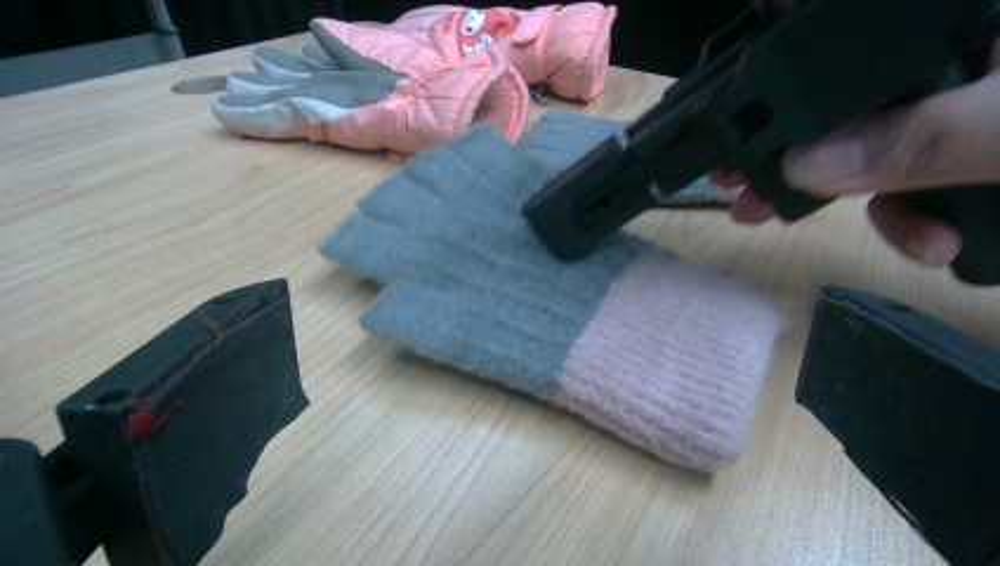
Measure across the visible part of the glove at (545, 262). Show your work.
Actual size ≈ 15.5 cm
Opposite edges: (376, 189), (768, 358)
Size in pixels = sqrt((768 - 376)^2 + (358 - 189)^2) = 427 px
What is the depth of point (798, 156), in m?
0.138
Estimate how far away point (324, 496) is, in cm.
13.6
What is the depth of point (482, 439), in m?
0.151
